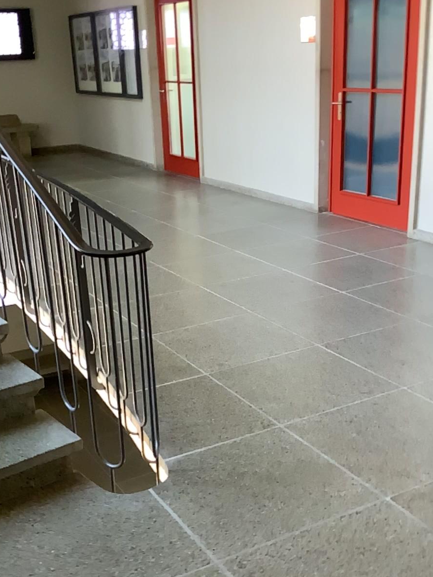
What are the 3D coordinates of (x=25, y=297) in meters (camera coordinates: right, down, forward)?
(-0.76, 0.04, 3.11)

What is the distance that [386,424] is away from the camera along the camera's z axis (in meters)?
3.23

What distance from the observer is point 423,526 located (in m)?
2.52

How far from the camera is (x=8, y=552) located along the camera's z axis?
247 cm

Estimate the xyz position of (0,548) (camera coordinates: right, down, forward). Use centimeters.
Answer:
(-71, 85, 249)

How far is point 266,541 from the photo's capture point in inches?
97.8

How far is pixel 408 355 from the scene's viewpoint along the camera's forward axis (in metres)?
3.95

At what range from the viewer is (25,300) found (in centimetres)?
310

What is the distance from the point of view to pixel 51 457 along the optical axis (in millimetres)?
2870

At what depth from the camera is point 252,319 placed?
454cm

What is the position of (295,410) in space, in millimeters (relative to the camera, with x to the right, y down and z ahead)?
(350, 538, 3394)

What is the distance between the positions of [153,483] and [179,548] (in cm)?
42

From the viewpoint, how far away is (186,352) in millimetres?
4100
